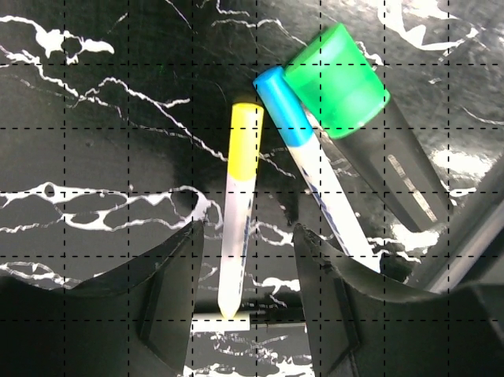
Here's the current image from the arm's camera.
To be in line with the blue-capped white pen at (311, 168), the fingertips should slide 2.7 centimeters right.
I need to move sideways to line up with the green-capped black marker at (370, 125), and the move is 4.6 centimeters right.
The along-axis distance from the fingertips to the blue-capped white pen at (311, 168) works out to 1.1 centimeters.
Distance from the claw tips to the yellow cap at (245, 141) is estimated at 4.8 centimeters.
